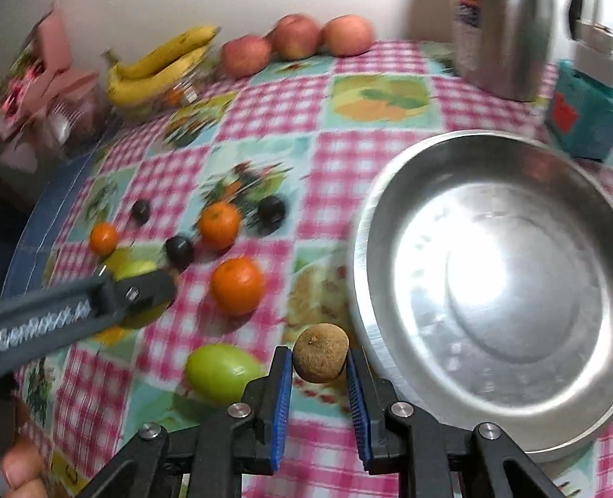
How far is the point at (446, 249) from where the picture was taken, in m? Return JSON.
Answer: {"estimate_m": 0.188}
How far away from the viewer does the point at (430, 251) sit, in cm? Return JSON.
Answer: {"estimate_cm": 19.0}
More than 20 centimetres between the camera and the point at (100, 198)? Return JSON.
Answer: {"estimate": true}
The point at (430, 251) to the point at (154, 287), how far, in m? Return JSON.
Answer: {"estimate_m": 0.172}
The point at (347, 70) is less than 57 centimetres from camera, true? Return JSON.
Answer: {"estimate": true}
